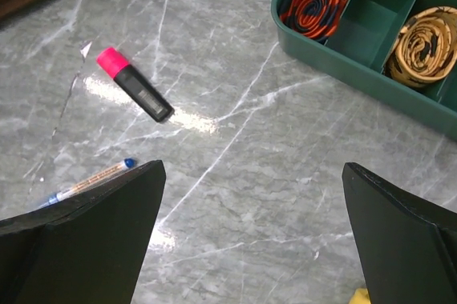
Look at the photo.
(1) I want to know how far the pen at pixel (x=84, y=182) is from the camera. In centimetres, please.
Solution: 36.1 centimetres.
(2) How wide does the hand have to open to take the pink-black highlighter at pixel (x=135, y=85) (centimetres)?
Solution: 2.8 centimetres.
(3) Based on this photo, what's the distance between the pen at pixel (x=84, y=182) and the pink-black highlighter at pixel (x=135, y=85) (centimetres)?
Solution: 12.6 centimetres.
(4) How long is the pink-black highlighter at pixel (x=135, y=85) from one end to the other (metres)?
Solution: 0.110 metres.
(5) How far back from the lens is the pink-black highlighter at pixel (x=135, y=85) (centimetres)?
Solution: 36.1 centimetres.
